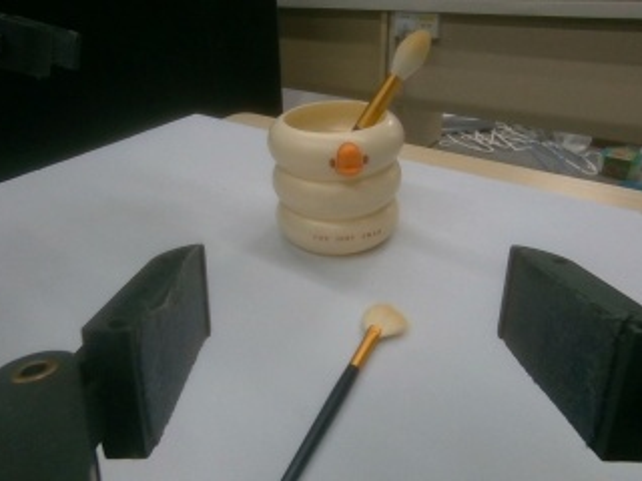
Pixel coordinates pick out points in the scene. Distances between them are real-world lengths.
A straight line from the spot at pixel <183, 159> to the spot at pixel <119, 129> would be 0.164 m long.
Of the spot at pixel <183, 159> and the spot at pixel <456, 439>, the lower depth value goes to the spot at pixel <456, 439>.
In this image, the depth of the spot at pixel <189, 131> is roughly 0.605 m.
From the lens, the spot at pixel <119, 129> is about 0.617 m away.
